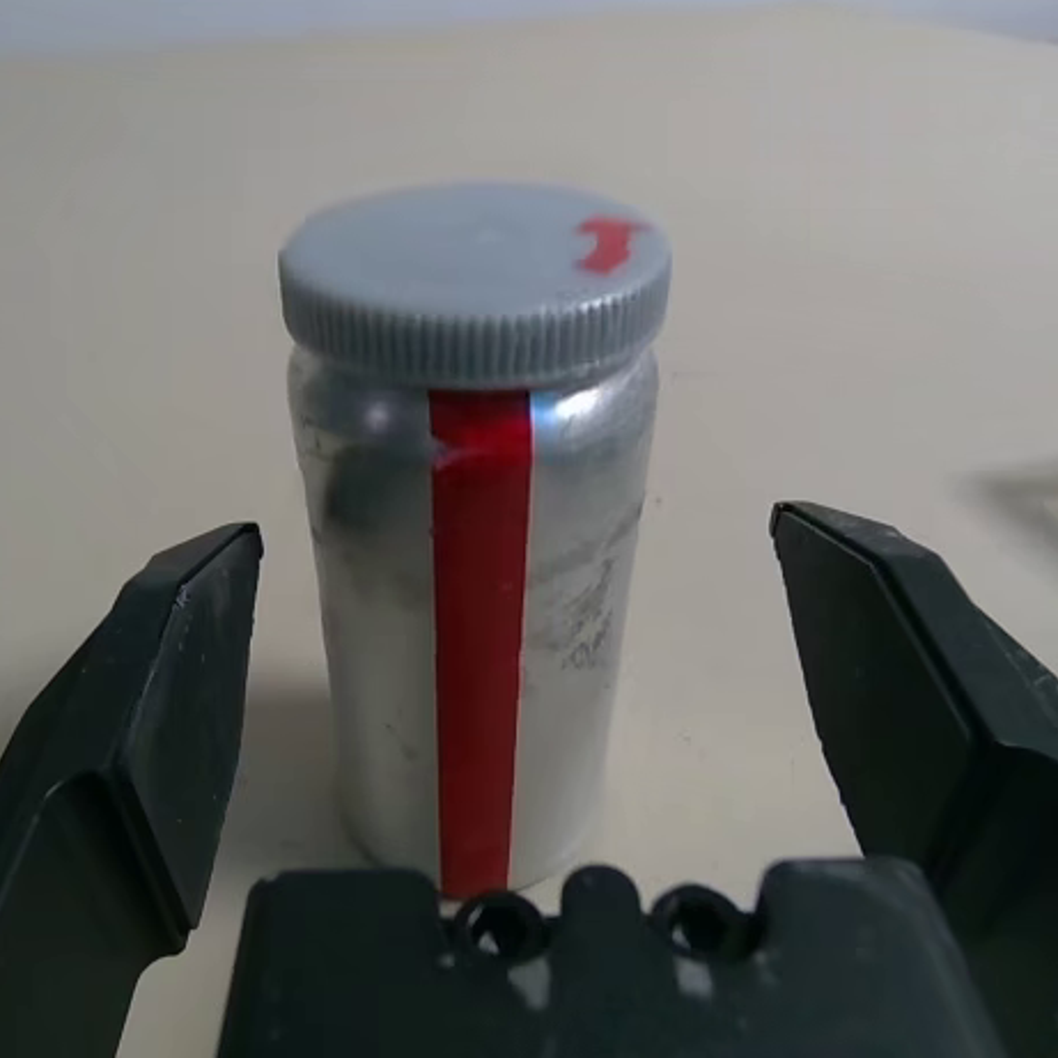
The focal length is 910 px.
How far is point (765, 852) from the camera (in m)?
0.167
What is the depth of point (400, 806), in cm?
14.4
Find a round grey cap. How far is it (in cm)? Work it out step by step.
Location: (460, 267)
Endpoints: (281, 286), (666, 286)
Apparent size = 666 - 281 = 385 px
Actual size: about 4.4 cm
Depth = focal length * actual size / apparent size = 910 * 4.4 / 385 = 10.4 cm
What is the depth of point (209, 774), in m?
0.099
